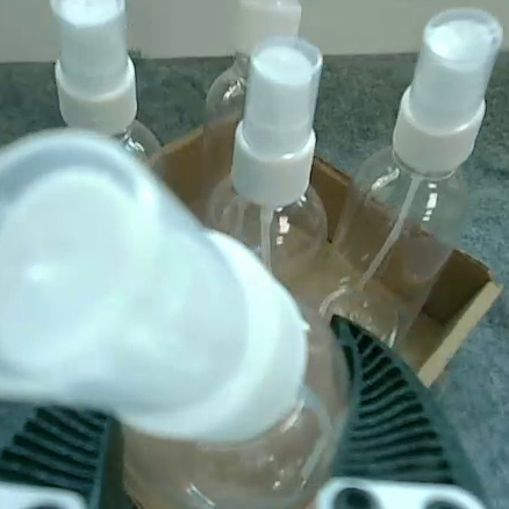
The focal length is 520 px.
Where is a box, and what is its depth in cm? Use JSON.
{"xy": [465, 291], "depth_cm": 22.5}
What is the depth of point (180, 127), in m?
0.329
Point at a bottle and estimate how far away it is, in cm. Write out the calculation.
Location: (95, 73)
Endpoints: (57, 87), (133, 68)
Size in the image = sqrt((133 - 57)^2 + (87 - 68)^2) = 78 px
Actual size: about 2.2 cm
Distance from the camera = focal length * actual size / size in the image = 520 * 2.2 / 78 = 14.7 cm
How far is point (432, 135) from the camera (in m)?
0.146
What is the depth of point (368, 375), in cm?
10.4
